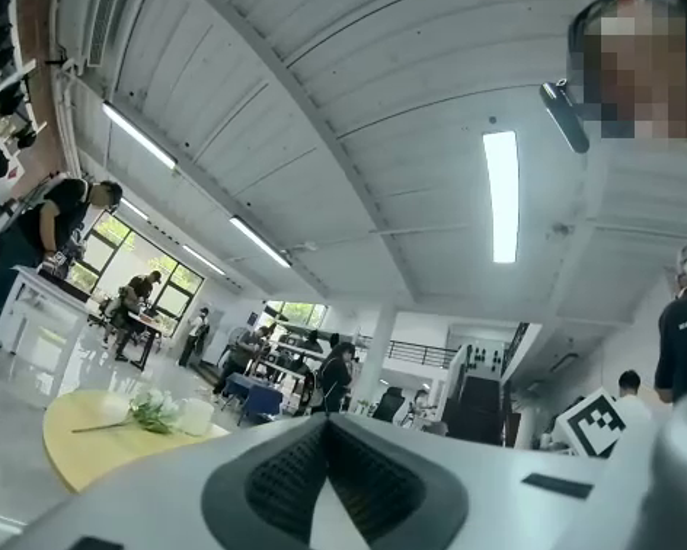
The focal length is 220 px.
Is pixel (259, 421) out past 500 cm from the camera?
No.
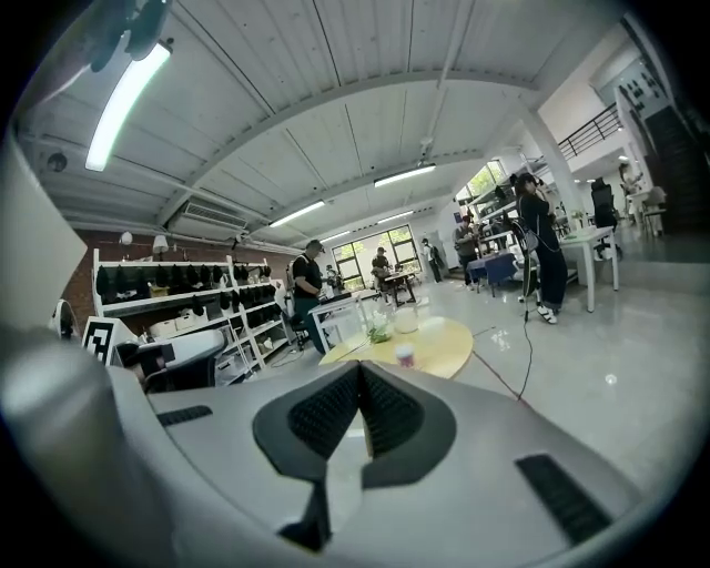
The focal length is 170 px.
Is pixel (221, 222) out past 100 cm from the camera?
Yes.
